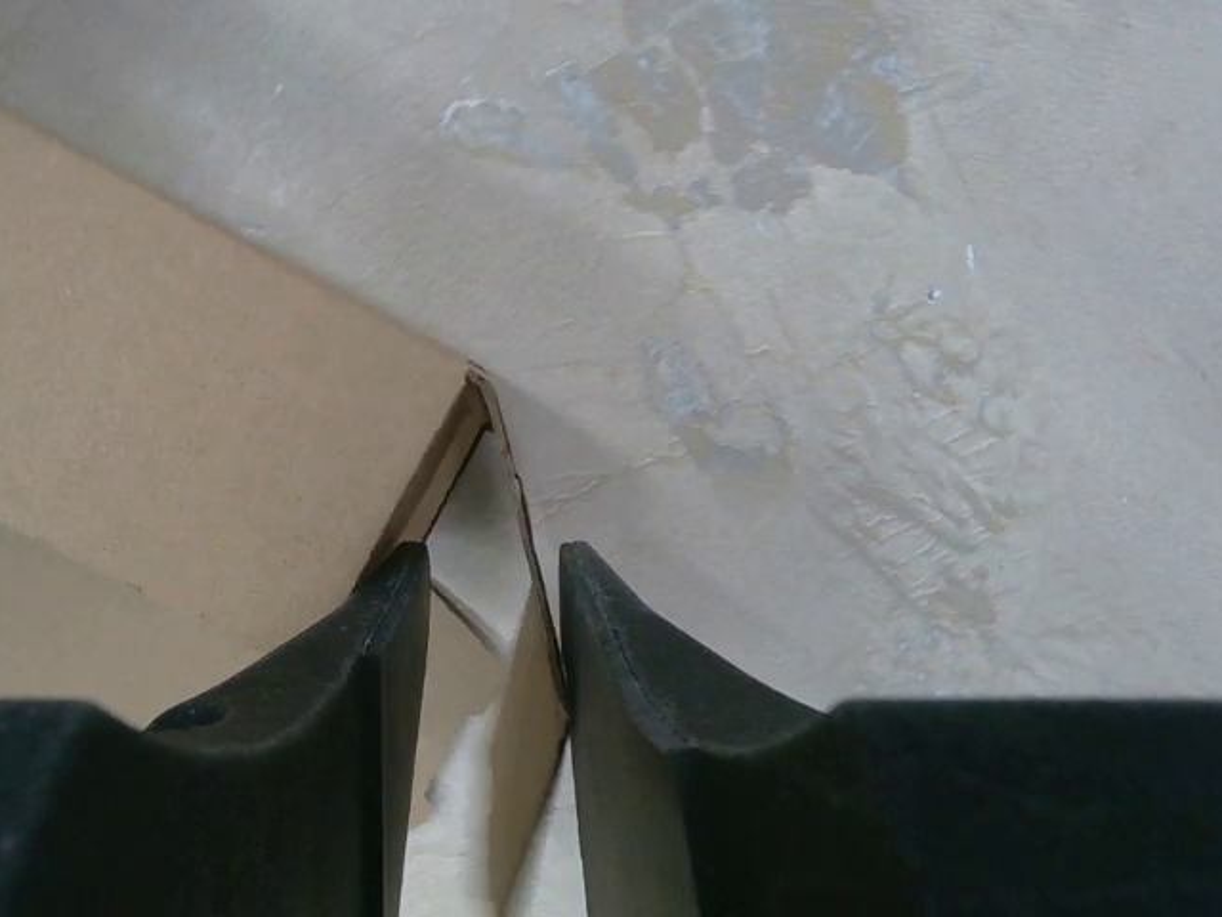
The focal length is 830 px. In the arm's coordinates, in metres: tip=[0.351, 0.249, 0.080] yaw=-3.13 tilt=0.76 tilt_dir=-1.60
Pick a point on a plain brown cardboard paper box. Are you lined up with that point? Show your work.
Plain brown cardboard paper box: at (65, 447)
Where the gripper would land if lowered vertically: (483, 493)
Gap right in the image ≈ -0.058 m
Gap up in the image ≈ 0.024 m
Image right, in the arm's axes = (cos(yaw), sin(yaw)) = (cos(-3.13), sin(-3.13)) = (-1.000, -0.012)
Image up, in the arm's axes = (-sin(yaw), cos(yaw)) = (0.012, -1.000)
Move = gap right · image right + gap up · image up = -0.058 · (-1.000, -0.012) + 0.024 · (0.012, -1.000) = (0.058, -0.023) m
Target = tip + move = (0.351, 0.249) + (0.058, -0.023) = (0.409, 0.226) m
Distance to move = √(0.058² + (-0.023)²) = 0.062 m
Lined up (within 0.02 m)? 0.062 ≥ 0.02, so no
